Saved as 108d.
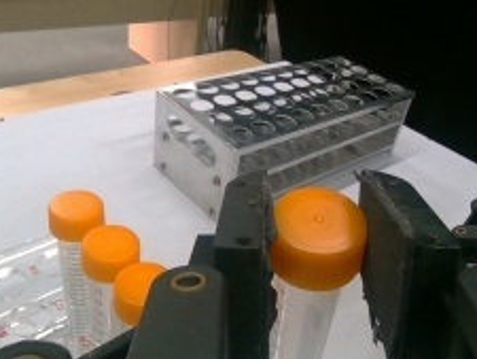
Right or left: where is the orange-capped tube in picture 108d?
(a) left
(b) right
(b)
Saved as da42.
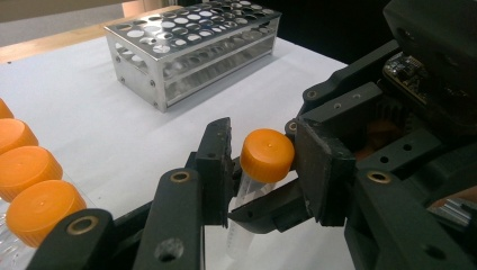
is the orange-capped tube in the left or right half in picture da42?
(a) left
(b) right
(a)
